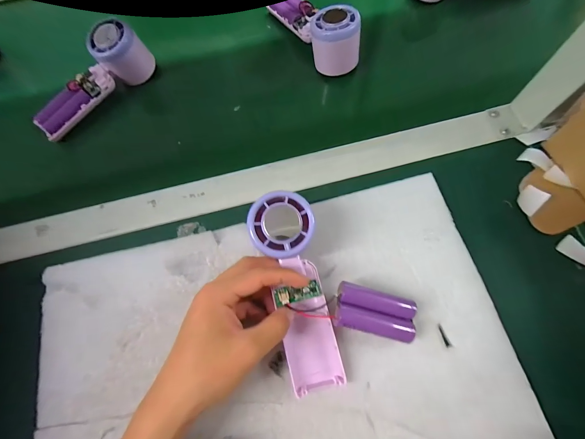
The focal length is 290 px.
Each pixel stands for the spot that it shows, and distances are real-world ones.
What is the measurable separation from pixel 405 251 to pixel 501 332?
10.1 centimetres

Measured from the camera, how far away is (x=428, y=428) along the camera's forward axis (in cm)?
23.0

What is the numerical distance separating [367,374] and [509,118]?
31.2 centimetres

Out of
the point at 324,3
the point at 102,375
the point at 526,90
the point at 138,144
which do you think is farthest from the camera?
the point at 324,3

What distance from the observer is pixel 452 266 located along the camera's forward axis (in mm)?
268

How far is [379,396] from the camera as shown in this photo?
23.9cm

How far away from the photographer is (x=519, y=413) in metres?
0.23

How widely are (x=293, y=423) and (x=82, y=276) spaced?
23.5cm

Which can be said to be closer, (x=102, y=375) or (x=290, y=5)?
(x=102, y=375)

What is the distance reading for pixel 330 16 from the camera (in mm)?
334

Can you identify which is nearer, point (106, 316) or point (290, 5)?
point (106, 316)

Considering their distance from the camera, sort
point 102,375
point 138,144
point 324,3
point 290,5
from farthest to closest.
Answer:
point 324,3 → point 138,144 → point 290,5 → point 102,375

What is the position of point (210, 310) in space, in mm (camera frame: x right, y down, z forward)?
(-59, 65, 210)

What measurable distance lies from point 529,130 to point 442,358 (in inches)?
10.31

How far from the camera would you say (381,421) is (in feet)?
0.77

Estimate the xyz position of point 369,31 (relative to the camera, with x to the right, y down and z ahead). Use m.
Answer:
(0.159, -0.387, 0.602)

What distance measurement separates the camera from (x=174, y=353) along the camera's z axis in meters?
0.21

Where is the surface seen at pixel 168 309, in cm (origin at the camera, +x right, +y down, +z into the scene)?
(-11.6, 8.4, 27.4)

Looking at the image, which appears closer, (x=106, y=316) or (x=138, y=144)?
(x=106, y=316)

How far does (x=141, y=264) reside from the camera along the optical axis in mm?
285

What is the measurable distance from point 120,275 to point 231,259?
10.8 centimetres

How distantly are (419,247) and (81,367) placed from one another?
33.0 cm

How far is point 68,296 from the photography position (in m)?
0.28
